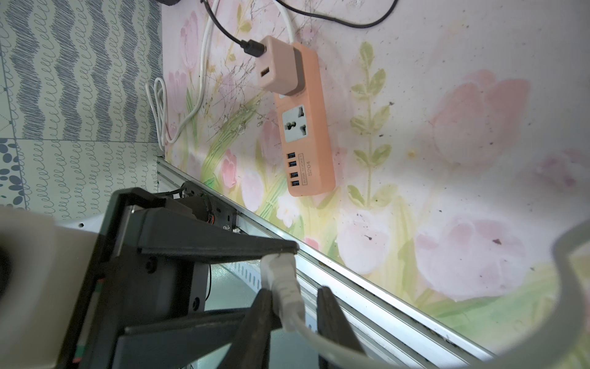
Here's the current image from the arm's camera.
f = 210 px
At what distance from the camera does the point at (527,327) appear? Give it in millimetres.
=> 155 millimetres
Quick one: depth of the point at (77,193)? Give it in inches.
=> 20.1 inches
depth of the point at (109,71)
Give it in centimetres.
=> 50.0 centimetres
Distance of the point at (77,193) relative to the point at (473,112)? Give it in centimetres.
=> 76.3 centimetres
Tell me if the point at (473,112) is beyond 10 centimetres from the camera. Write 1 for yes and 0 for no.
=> 1
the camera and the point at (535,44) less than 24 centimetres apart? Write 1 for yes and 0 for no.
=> 1
